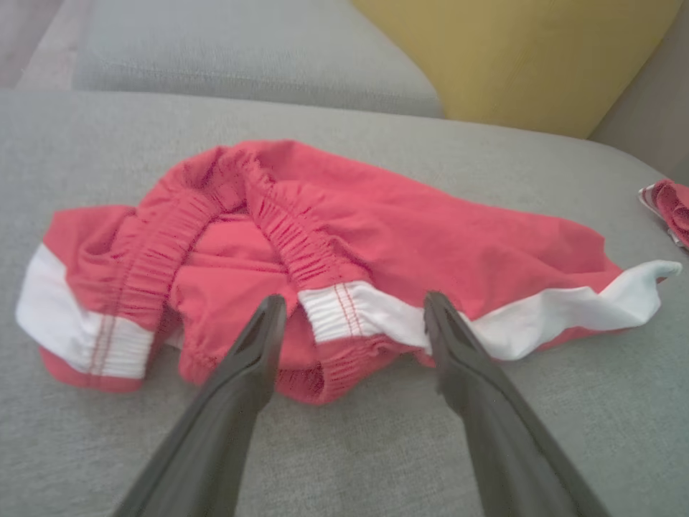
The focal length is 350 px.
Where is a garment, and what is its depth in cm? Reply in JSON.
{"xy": [271, 217], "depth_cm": 14.9}
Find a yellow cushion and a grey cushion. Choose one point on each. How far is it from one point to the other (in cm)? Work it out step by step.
Yellow cushion: pixel (530, 63), depth ≈ 53.7 cm
Grey cushion: pixel (281, 51), depth ≈ 49.5 cm
Offset across the image ≈ 37.8 cm
Depth offset = 53.7 - 49.5 = 4.2 cm
Distance = √(offset across the image² + depth offset²) = √(37.8² + 4.2²) = 38.0 cm
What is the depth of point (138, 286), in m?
0.119
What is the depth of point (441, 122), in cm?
40.6
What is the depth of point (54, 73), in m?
0.964
